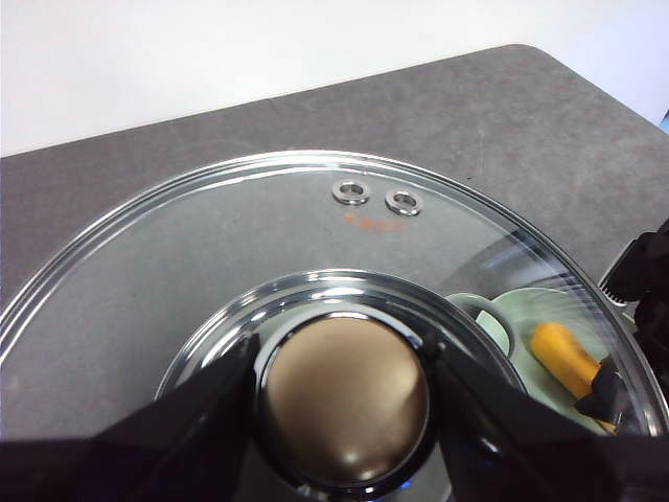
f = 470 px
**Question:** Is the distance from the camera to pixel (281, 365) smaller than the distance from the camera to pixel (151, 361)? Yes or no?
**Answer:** Yes.

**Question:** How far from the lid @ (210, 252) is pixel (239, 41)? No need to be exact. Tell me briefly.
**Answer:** Best guess: 34 cm.

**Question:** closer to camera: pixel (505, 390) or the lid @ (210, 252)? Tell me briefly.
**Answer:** Pixel (505, 390), I think.

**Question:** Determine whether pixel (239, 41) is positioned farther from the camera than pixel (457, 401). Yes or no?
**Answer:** Yes.

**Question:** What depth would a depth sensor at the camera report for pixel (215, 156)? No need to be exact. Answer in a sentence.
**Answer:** The depth is 67 cm.

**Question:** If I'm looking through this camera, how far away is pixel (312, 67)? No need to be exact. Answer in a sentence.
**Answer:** I'd say 76 cm.

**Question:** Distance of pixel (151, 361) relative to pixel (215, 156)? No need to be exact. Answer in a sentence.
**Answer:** My estimate is 32 cm.

